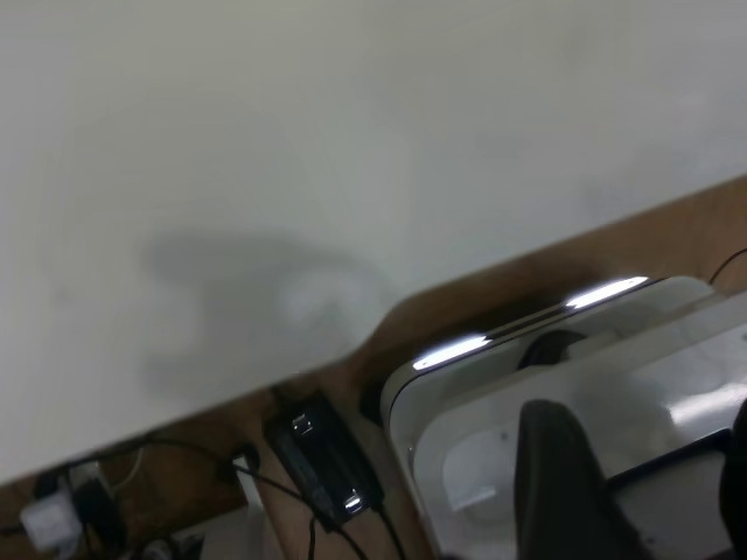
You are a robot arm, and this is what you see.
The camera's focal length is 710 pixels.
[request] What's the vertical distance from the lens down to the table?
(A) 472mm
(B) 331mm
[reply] (A)
